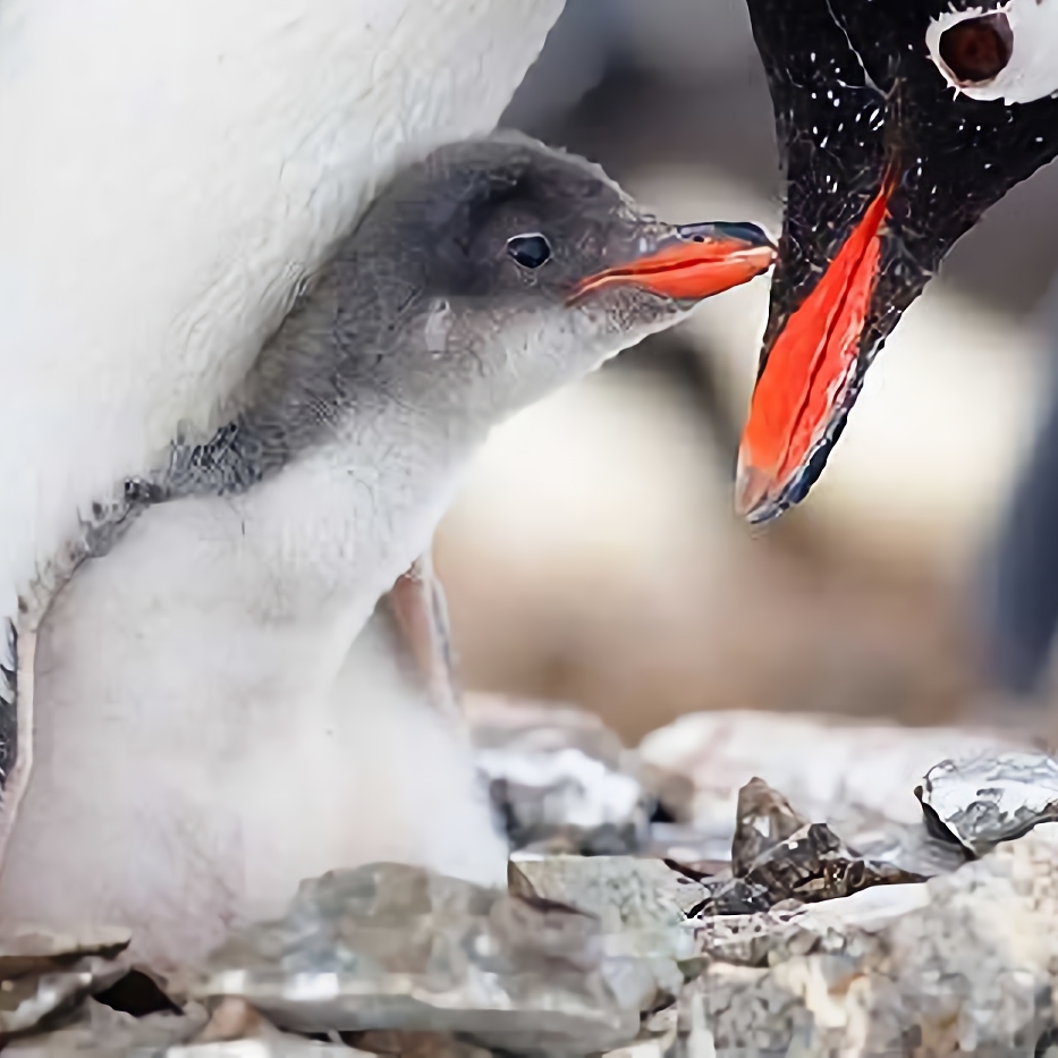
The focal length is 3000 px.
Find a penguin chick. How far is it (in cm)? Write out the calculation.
Location: (304, 549)
Edge pixels: (89, 921), (584, 163)
Span in pixels = √((584 - 89)² + (921 - 163)²) = 905 px
Physical span ≈ 20.7 cm
Distance from the camera = focal length × physical span / span in pixels = 3000 × 20.7 / 905 = 68.6 cm
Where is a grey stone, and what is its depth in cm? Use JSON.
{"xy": [993, 951], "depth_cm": 66.7}
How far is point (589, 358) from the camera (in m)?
0.685
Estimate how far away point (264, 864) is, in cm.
68.9
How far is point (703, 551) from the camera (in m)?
0.688
